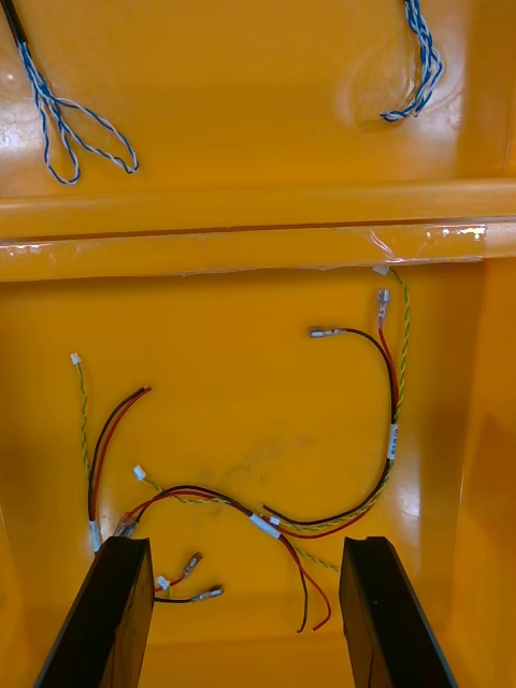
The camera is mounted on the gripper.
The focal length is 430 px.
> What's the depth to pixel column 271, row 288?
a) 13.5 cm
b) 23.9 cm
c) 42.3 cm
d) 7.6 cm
b
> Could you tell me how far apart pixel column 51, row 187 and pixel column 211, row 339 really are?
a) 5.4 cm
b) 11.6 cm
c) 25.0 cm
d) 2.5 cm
b
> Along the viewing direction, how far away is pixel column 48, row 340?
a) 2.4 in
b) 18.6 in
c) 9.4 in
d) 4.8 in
c
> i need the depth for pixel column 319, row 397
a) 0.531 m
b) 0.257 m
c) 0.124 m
b
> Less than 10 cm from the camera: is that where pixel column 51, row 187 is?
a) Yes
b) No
b
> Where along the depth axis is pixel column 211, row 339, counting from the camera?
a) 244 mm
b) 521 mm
a
